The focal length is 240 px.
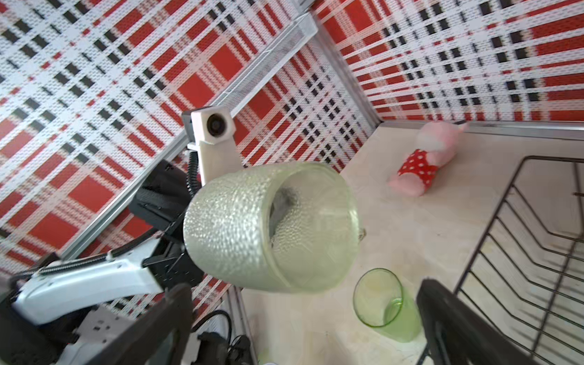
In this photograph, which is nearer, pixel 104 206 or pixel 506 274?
pixel 506 274

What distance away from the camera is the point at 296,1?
679mm

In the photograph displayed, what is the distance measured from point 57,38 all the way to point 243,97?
0.415 meters

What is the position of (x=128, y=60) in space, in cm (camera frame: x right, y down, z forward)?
(-40.6, -28.7, 59.5)

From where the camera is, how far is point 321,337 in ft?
1.608

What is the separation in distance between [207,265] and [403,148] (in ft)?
2.138

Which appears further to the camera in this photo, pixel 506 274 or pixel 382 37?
pixel 382 37

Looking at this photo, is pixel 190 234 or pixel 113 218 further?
pixel 113 218

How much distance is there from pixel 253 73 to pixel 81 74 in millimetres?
399

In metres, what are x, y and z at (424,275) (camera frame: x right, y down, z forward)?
(0.241, 0.157, 0.421)

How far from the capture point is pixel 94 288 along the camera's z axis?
0.345m

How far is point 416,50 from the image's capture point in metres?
0.549

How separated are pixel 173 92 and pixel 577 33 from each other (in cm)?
82.8

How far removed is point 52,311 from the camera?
0.349 m

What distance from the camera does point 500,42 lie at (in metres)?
0.407

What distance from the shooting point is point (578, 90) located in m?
0.378

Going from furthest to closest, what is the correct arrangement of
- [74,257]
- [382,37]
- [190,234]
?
[74,257], [382,37], [190,234]

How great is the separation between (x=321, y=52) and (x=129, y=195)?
0.697 metres

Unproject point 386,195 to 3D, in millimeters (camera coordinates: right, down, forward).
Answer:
(249, 30, 603)

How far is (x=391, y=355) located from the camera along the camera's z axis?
386mm

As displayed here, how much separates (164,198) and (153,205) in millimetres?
16

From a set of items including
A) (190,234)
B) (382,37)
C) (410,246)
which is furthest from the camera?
(382,37)

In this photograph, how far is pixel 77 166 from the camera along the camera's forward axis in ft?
1.999
